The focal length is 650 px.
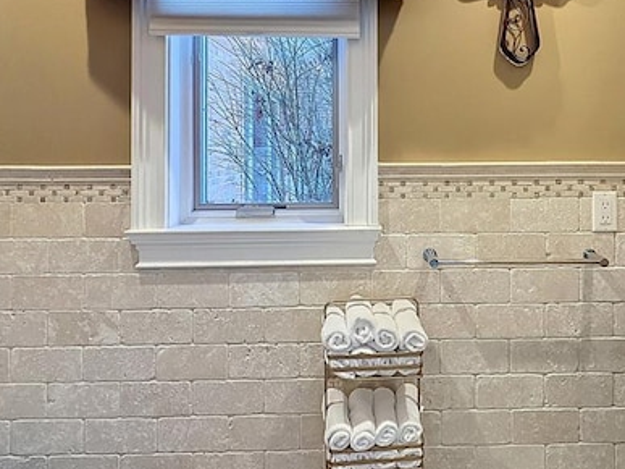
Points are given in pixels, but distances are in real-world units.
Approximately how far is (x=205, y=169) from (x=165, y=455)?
34.2 inches

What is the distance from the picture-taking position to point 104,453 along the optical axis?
1.98 meters

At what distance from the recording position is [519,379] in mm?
1911

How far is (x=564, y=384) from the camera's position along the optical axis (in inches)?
75.1

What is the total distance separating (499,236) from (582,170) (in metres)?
0.32

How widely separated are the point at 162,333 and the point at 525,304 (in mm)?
1082

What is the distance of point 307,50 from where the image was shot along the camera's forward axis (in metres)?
2.04

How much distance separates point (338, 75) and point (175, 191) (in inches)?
24.4

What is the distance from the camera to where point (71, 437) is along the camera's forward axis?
197cm

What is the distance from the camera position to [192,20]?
1.86 m

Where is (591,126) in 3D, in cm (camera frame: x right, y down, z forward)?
(84, -32, 186)

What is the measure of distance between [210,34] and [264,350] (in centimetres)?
93

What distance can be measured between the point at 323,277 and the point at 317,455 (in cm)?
53

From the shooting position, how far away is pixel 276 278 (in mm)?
1931

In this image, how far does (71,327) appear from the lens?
196 centimetres

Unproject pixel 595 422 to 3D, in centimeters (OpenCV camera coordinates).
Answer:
(86, 57, 191)

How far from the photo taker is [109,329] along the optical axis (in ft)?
6.41

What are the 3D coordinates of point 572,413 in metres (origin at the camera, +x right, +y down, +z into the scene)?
(0.79, 0.54, 1.91)
